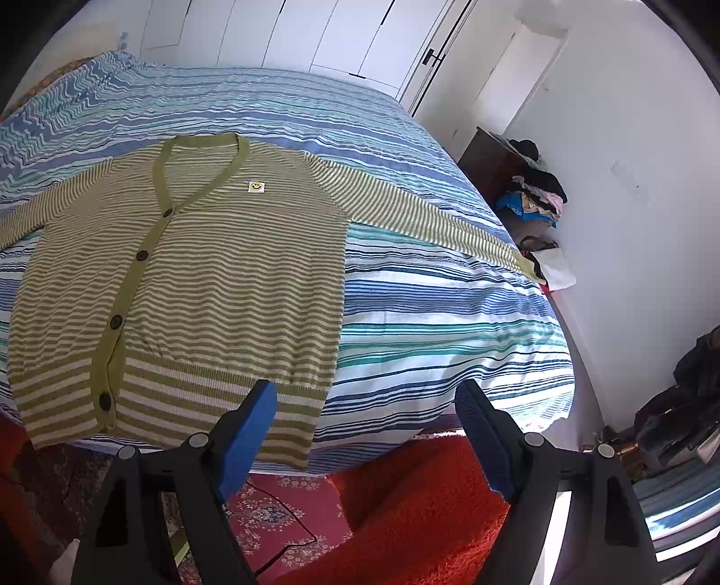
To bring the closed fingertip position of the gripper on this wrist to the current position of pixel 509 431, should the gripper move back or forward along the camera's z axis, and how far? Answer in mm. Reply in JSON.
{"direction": "back", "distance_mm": 55}

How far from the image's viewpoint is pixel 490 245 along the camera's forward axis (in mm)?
495

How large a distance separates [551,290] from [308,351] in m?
1.737

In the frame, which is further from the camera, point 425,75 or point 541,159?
point 425,75

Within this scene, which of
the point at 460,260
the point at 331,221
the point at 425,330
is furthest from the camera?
the point at 460,260

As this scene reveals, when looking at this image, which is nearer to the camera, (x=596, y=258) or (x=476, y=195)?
(x=476, y=195)

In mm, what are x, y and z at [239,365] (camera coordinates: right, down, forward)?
(-102, 46, 206)

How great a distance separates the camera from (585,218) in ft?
4.317

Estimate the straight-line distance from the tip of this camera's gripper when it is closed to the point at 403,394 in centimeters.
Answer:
13.2

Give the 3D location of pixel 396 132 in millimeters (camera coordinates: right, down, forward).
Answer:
(105, -582, 773)

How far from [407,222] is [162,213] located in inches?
15.06

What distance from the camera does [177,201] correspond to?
0.302m

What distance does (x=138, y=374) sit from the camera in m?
0.168

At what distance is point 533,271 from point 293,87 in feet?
3.626

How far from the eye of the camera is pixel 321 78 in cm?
111.6

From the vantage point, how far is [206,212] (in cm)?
30.5

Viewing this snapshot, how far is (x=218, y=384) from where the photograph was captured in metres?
0.193

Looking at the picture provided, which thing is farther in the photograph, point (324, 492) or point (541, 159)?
point (541, 159)

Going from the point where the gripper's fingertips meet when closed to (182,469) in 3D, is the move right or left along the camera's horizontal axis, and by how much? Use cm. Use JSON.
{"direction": "left", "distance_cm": 5.0}

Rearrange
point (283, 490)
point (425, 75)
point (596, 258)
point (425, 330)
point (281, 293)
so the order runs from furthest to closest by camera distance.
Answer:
point (425, 75) > point (596, 258) > point (283, 490) > point (425, 330) > point (281, 293)

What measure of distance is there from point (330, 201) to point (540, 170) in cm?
175.9

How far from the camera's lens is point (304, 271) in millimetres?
297

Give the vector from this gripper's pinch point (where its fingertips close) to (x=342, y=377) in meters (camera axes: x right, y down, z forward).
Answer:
(-0.020, 0.022, 0.103)

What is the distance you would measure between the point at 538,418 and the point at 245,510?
0.636 metres

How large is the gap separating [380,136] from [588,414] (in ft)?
5.754

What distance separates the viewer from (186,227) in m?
0.279

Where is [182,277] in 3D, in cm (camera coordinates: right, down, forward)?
(-18.6, -3.3, 23.8)
